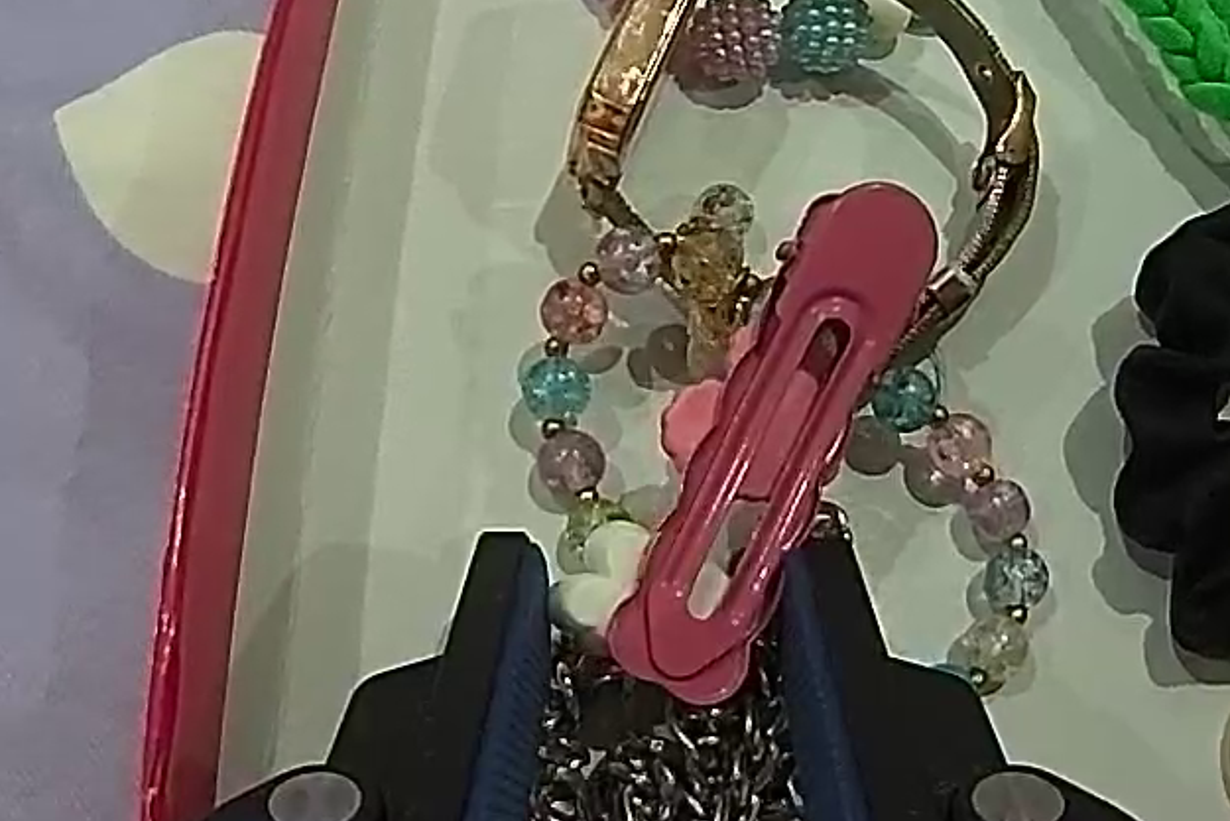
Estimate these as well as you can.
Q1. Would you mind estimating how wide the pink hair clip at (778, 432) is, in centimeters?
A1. ~1.3 centimeters

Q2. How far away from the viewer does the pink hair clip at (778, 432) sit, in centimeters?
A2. ~12.6 centimeters

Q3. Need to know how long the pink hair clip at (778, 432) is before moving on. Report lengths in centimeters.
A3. ~5.8 centimeters

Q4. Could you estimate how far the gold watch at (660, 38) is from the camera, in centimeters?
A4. ~14.9 centimeters

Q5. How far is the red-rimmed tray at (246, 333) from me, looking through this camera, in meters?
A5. ~0.126 meters

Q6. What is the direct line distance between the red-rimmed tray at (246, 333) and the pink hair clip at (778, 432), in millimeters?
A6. ~58 millimeters

